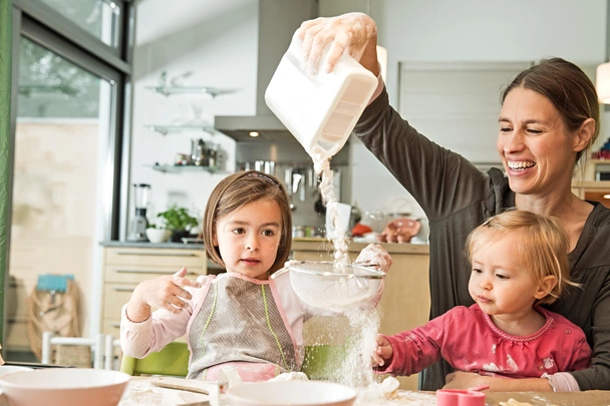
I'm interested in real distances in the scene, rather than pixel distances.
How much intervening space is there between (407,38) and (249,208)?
3.85 metres

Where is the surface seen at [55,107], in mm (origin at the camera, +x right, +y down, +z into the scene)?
(-1566, -598, 4411)

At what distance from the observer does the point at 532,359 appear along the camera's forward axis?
1429mm

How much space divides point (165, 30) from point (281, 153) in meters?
1.35

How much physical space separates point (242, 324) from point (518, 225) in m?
0.64

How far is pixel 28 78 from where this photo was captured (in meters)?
4.12

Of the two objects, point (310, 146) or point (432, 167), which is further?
point (432, 167)

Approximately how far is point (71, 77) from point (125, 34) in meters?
0.93

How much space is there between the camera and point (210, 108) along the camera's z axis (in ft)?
17.2

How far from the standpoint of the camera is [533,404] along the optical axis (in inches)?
39.9

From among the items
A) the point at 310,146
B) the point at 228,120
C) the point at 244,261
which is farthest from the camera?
the point at 228,120

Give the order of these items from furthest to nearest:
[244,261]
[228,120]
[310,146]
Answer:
[228,120] > [244,261] > [310,146]

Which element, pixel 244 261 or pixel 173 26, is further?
pixel 173 26

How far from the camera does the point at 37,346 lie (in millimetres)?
4291

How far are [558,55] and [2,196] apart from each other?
12.3 feet

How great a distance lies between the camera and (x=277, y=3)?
16.2 feet

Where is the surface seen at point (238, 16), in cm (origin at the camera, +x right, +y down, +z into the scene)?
(-51, -142, 532)

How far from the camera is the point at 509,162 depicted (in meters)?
1.58

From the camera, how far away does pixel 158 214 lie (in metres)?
4.95

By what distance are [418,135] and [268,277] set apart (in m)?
0.51

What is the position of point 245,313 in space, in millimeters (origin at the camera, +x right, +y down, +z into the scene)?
(-135, 250, 1568)

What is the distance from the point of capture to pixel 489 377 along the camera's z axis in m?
1.27
